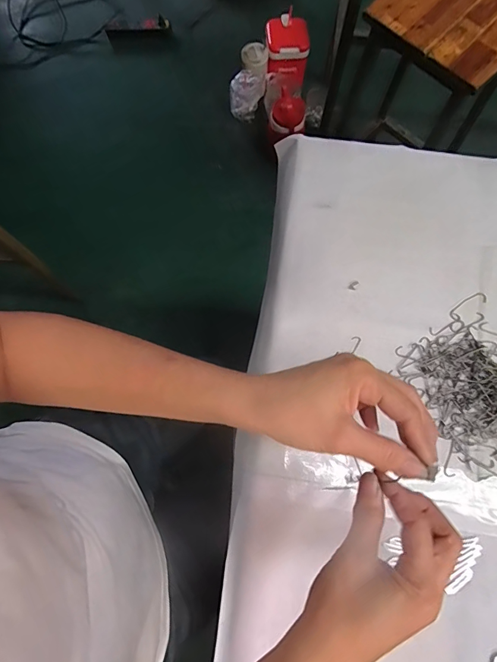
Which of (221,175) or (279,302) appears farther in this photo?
(221,175)

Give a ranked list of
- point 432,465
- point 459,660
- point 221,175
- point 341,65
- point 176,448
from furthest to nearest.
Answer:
point 221,175 → point 341,65 → point 176,448 → point 459,660 → point 432,465

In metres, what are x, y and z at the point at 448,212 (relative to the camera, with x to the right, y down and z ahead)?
(0.251, -0.149, 0.481)

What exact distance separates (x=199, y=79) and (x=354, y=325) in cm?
168.1

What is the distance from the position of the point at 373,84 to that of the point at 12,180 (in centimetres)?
141.6

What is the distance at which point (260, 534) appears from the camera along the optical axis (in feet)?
1.33

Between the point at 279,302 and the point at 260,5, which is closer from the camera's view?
the point at 279,302

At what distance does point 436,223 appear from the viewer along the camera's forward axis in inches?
18.81

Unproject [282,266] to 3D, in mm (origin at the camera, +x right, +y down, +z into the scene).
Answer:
(42, -79, 470)

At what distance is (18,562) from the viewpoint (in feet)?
0.73

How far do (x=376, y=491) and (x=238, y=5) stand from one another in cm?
196.3

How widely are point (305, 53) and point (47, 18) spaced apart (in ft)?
3.42

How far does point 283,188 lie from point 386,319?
0.741ft

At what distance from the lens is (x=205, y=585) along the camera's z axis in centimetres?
55.2

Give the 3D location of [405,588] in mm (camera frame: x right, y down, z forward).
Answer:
(91, 150, 222)

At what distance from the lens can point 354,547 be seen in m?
0.24

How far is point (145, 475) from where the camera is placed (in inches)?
19.57

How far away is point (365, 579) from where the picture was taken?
0.743 feet

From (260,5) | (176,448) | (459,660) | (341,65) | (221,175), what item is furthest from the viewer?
(260,5)

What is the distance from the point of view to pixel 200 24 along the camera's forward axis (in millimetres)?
1582

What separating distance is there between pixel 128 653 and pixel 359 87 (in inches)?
48.17

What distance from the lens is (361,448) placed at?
0.23m

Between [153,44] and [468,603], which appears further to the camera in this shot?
[153,44]
